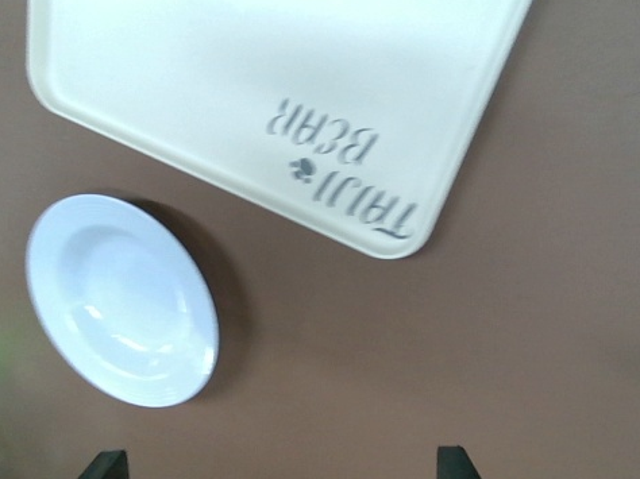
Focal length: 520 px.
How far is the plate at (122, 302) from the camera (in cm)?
48.9
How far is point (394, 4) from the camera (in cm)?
34.0
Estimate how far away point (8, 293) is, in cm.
61.0
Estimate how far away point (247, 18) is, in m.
0.381
